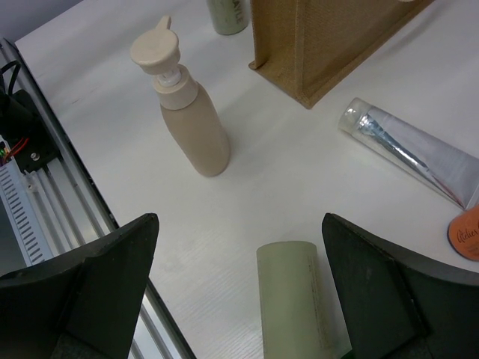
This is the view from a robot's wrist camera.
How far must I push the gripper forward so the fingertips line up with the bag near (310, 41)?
28.8cm

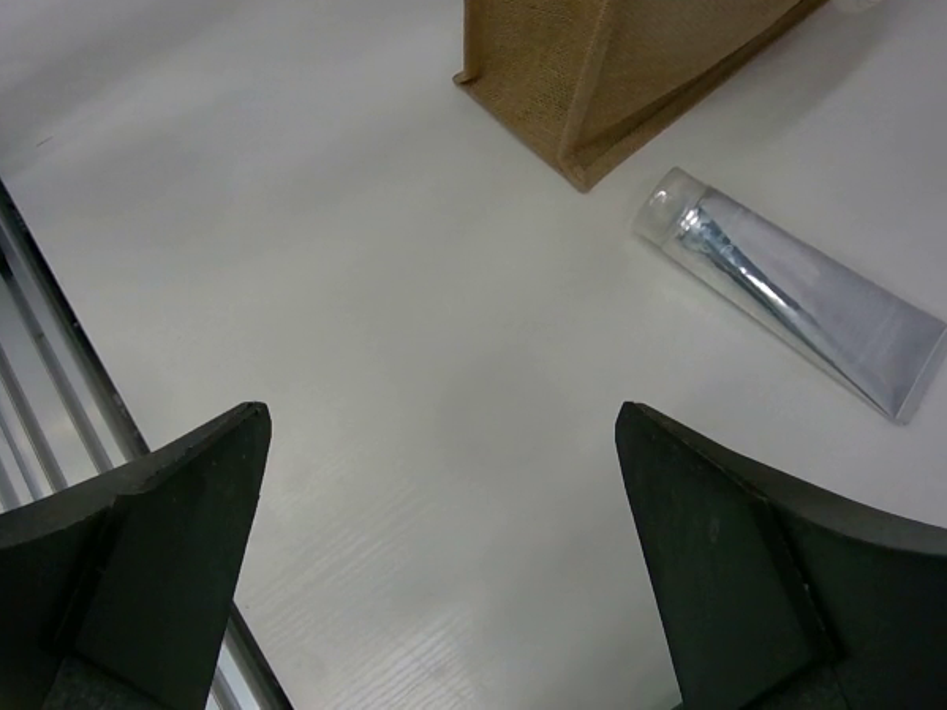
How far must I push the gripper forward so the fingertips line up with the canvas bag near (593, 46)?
26.0cm

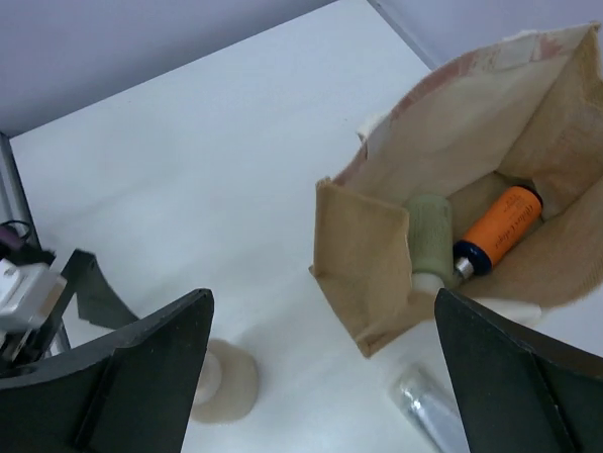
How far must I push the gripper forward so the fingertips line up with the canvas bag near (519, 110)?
35.1cm

